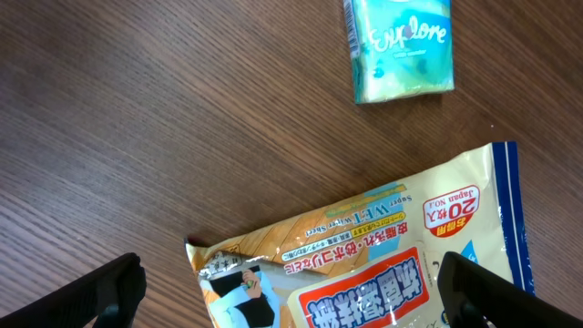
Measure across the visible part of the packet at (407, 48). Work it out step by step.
Physical size ≈ 5.5 cm
Opposite edges: (350, 51), (451, 47)
Apparent size = √((451 - 350)² + (51 - 47)²) = 101 px
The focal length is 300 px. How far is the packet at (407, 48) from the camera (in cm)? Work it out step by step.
Distance from the camera = focal length · physical size / apparent size = 300 · 5.5 / 101 = 16.3 cm
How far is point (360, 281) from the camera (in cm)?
18.5
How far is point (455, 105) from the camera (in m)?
0.197
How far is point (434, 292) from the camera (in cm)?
20.1
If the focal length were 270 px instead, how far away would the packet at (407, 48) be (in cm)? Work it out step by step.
Distance from the camera = focal length · physical size / apparent size = 270 · 5.5 / 101 = 14.7 cm
